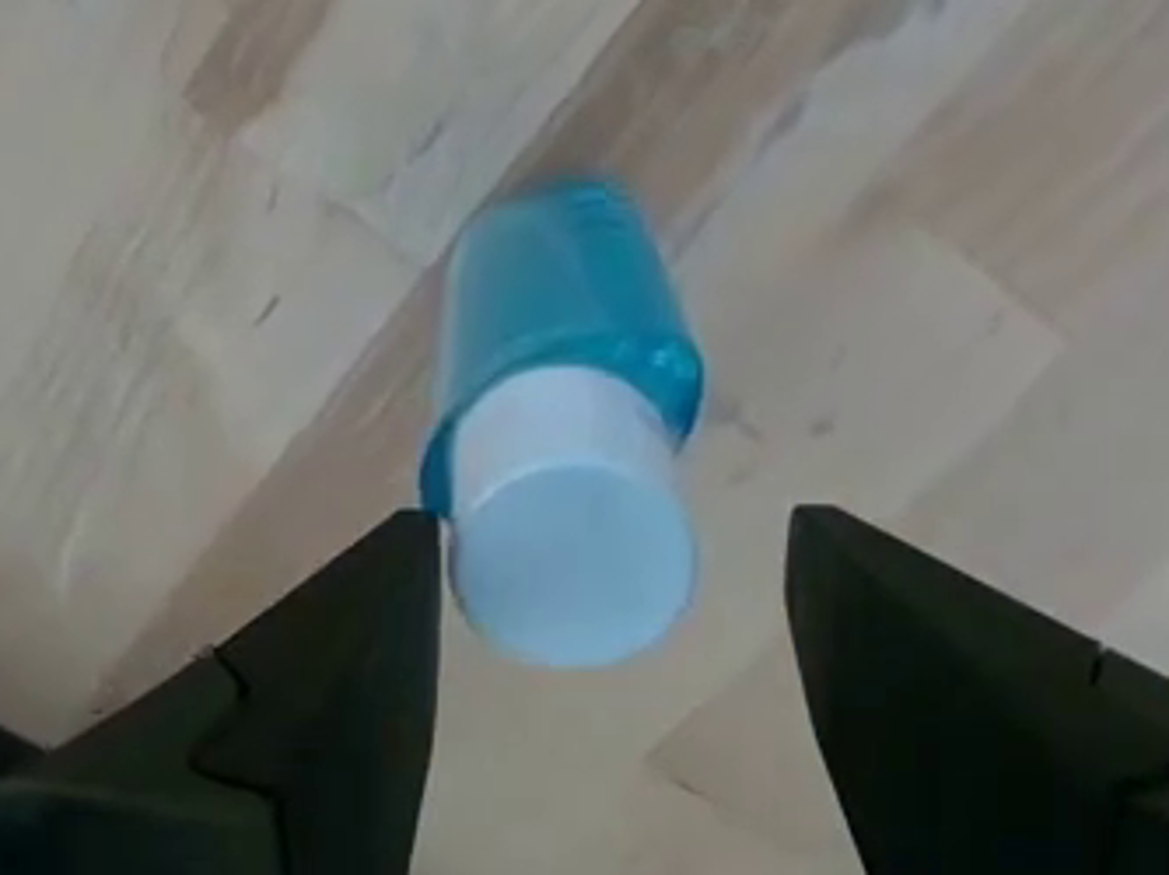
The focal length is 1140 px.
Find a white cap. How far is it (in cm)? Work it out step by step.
Pixel: (575, 544)
Edge pixels: (574, 369), (574, 666)
Size in the image = 666 − 369 = 297 px
Actual size ≈ 3.0 cm
Depth = focal length × actual size ÷ size in the image = 1140 × 3.0 ÷ 297 = 11.5 cm
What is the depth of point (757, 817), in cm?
24.2
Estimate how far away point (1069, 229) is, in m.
0.191
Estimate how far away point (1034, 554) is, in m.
0.216
